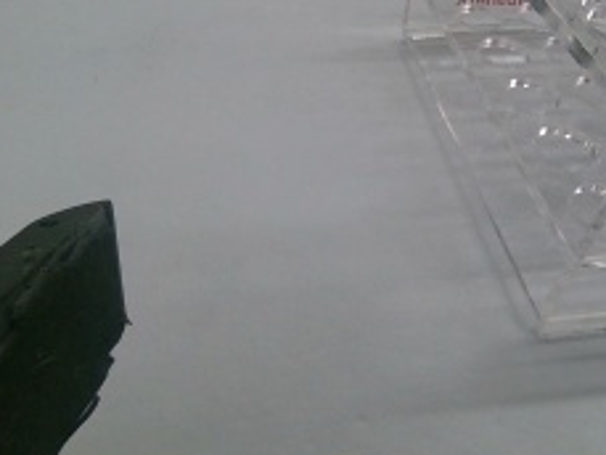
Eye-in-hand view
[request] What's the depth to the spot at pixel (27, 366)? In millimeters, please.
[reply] 67
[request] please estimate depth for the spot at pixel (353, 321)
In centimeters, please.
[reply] 15.7
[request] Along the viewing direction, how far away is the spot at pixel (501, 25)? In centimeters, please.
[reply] 24.7
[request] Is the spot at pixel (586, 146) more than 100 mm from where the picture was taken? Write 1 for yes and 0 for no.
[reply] 1
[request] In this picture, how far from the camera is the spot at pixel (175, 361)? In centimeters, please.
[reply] 14.7
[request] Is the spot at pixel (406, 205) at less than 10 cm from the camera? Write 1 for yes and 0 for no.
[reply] 0
